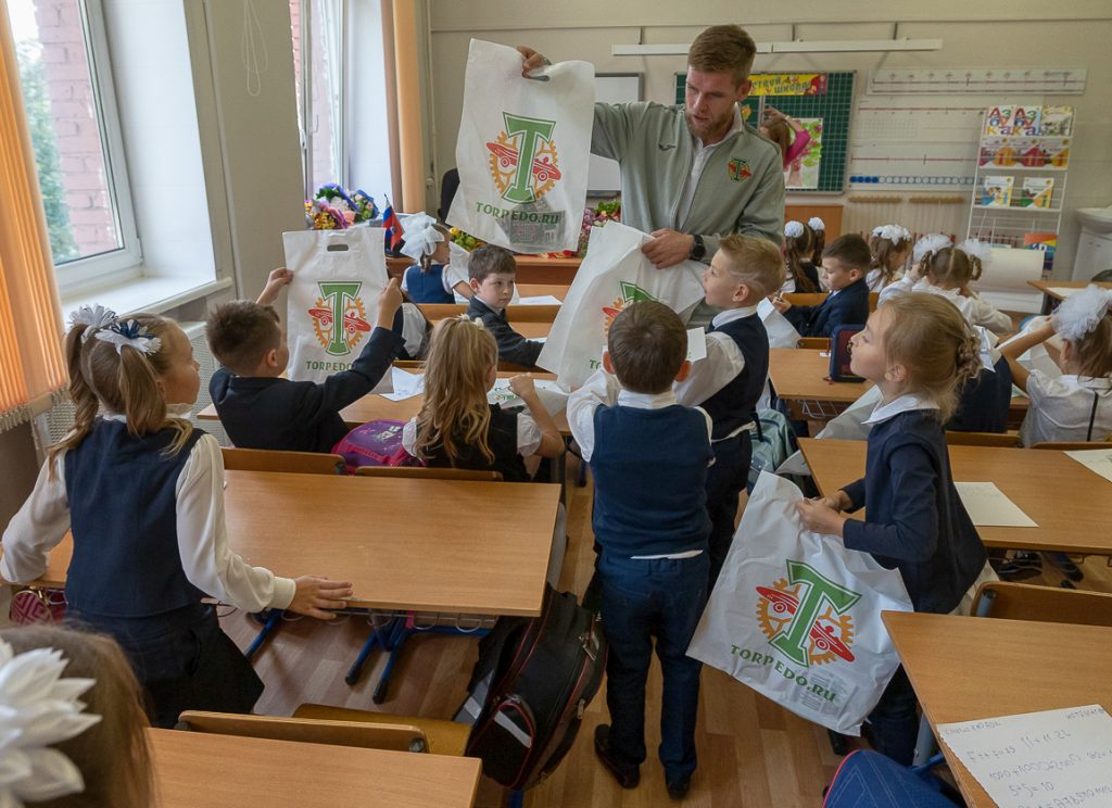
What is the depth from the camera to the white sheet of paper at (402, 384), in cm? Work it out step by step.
Edges: (382, 394), (421, 394)
Actual span across the line of sight ≈ 14.2 cm
Apparent span = 421 - 382 = 39 px
Focal length ≈ 780 px
Depth = focal length · actual span / apparent span = 780 · 14.2 / 39 = 284.0 cm
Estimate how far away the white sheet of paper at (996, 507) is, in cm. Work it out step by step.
Edges: (955, 482), (1037, 525)
Actual span across the line of sight ≈ 23.2 cm
Apparent span = √((1037 - 955)² + (525 - 482)²) = 93 px
Depth = focal length · actual span / apparent span = 780 · 23.2 / 93 = 194.6 cm
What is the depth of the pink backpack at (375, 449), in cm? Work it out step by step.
Edges: (331, 452), (419, 465)
Actual span across the line of sight ≈ 25.6 cm
Apparent span = √((419 - 331)² + (465 - 452)²) = 89 px
Depth = focal length · actual span / apparent span = 780 · 25.6 / 89 = 224.4 cm
